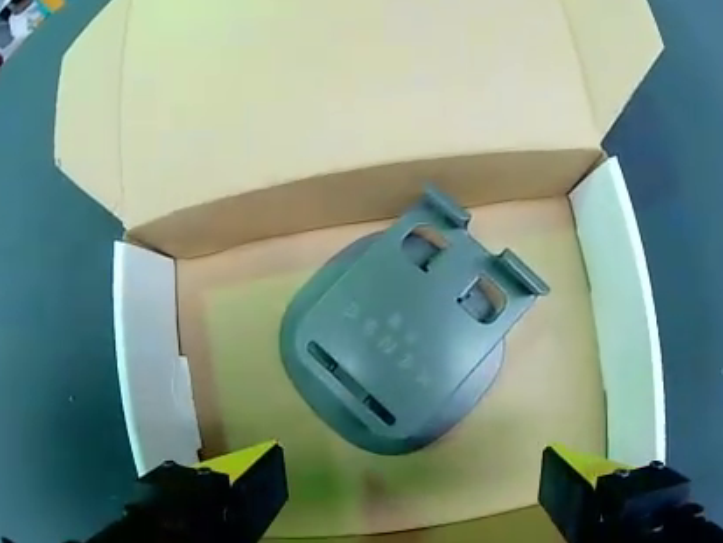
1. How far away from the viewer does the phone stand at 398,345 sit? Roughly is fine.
12 cm
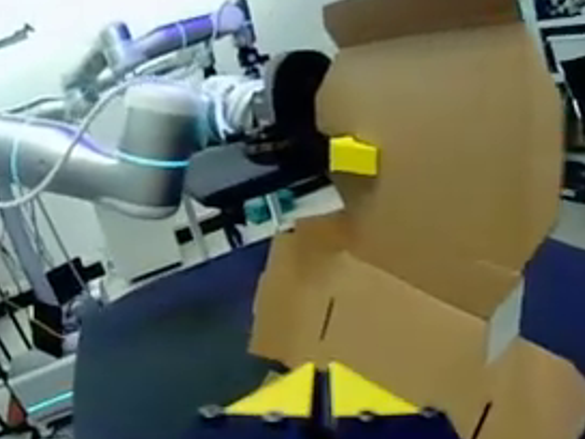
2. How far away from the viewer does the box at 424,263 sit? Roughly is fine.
32 cm
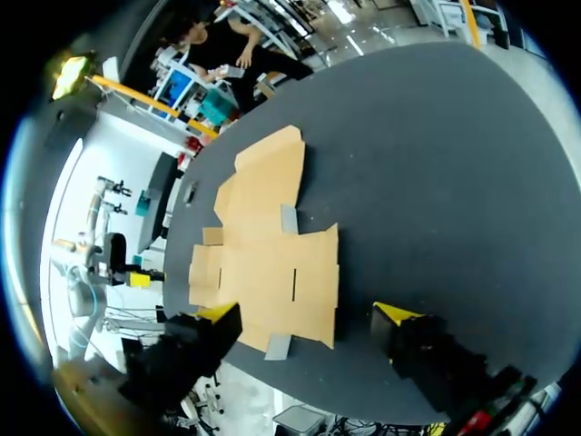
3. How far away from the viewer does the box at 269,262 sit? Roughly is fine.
29 cm
